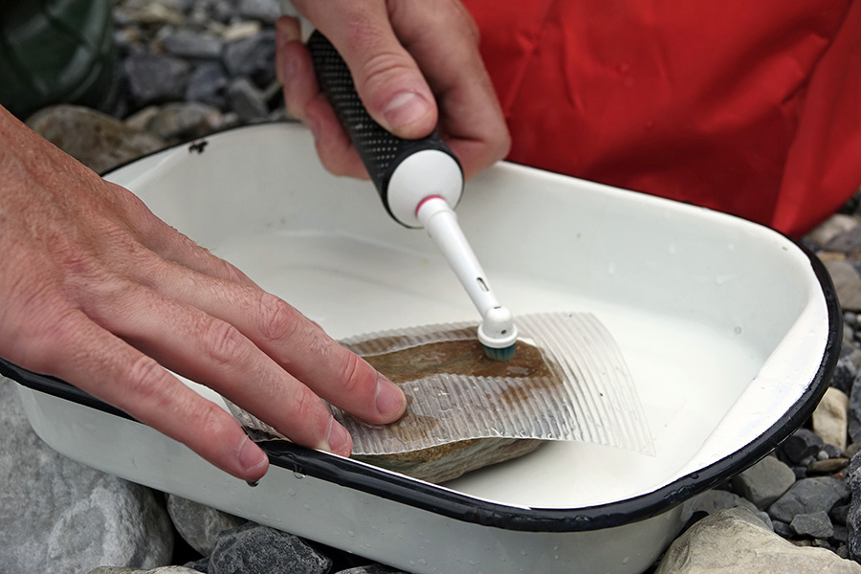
the ribbed plastic sheet longest dimension: 16.7 cm
distance between the ribbed plastic sheet located at [504, 402] and the grey pebble located at [808, 497]: 14.3 cm
closest between the ribbed plastic sheet and the white enamel basin interior: the ribbed plastic sheet
